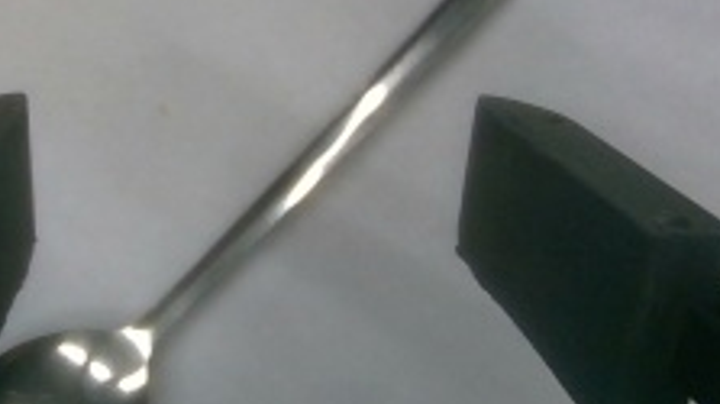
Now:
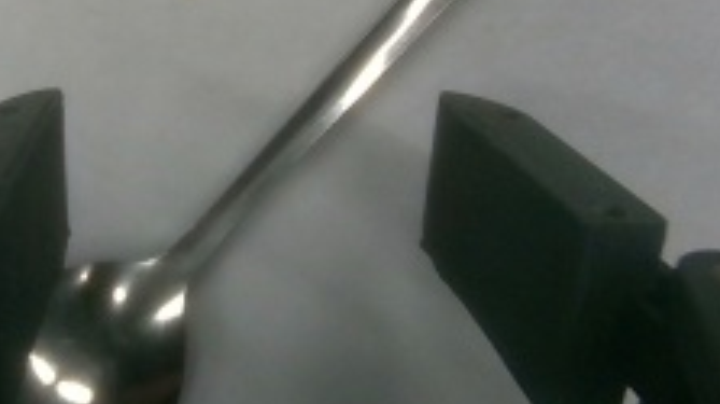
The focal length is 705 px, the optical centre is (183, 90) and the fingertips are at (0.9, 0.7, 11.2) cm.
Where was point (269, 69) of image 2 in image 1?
[227, 175]
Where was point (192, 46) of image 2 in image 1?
[166, 152]
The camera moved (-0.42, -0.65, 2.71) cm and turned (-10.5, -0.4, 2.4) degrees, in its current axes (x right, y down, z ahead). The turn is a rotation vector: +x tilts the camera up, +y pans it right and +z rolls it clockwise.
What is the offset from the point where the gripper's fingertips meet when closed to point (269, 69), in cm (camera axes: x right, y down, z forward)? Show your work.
In image 1: (227, 175)
Lens distortion: small
Without the rotation = (227, 175) rotated by (10.5, 0.4, -2.4) degrees = (233, 43)
Shift in x = 233 − 269 = -36 px
Pixels from centre = 233 − 183 = 50 px
Depth = (focal length × move right − pixels from centre × move ahead) ÷ shift = (705 × (-0.42) − 50 × 2.71) ÷ (-36) = (-296.1 − 135.5) ÷ (-36) = -431.6 ÷ (-36) = 12.0 cm
Right of the camera = (x − centre x) × depth ÷ focal length = (269 − 183) × 12.0 ÷ 705 = 1.5 cm
Down from the camera = (y − centre y) × depth ÷ focal length = (69 − 90) × 12.0 ÷ 705 = -0.4 cm
Offset = (right, down, depth) − fingertips = (1.5, -0.4, 12.0) − (0.9, 0.7, 11.2) = (0.6, -1.1, 0.8) cm
Between the fingers? maybe
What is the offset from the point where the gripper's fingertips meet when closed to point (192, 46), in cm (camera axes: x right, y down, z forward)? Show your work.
In image 1: (166, 152)
Lens distortion: small
Without the rotation = (166, 152) rotated by (10.5, 0.4, -2.4) degrees = (171, 23)
Shift in y = 23 − 46 = -23 px
Pixels from centre = 23 − 90 = -67 px
Depth = (focal length × move down − pixels from centre × move ahead) ÷ shift = (705 × (-0.65) − (-67) × 2.71) ÷ (-23) = (-458.25 − (-181.57)) ÷ (-23) = -276.68 ÷ (-23) = 12.0 cm
Right of the camera = (x − centre x) × depth ÷ focal length = (192 − 183) × 12.0 ÷ 705 = 0.2 cm
Down from the camera = (y − centre y) × depth ÷ focal length = (46 − 90) × 12.0 ÷ 705 = -0.7 cm
Offset = (right, down, depth) − fingertips = (0.2, -0.7, 12.0) − (0.9, 0.7, 11.2) = (-0.7, -1.4, 0.8) cm
Between the fingers? maybe
